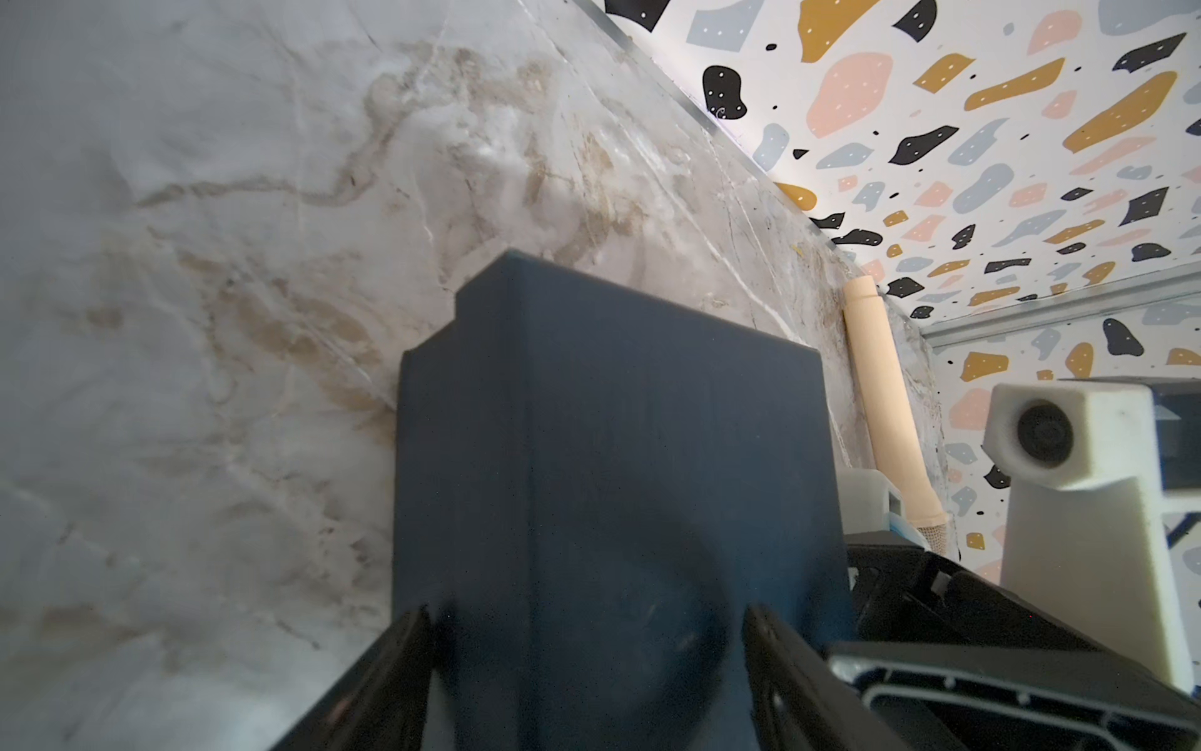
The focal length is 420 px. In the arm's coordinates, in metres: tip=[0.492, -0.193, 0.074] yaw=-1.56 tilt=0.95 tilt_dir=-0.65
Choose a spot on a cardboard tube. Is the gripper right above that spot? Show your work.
Cardboard tube: pixel (883, 403)
Going straight down, the gripper lands at: (588, 640)
Offset right in the picture ≈ 0.361 m
Offset up in the picture ≈ 0.106 m
Picture right, in the arm's axes = (cos(yaw), sin(yaw)) = (cos(-1.56), sin(-1.56)) = (0.011, -1.000)
Picture up, in the arm's axes = (-sin(yaw), cos(yaw)) = (1.000, 0.011)
Move = offset right * picture right + offset up * picture up = 0.361 * (0.011, -1.000) + 0.106 * (1.000, 0.011) = (0.110, -0.360) m
Goal = tip + move = (0.492, -0.193) + (0.110, -0.360) = (0.602, -0.553) m
Distance to move = sqrt(0.110^2 + (-0.360)^2) = 0.376 m
Lined up (within 0.02 m)? 0.376 >= 0.02, so no
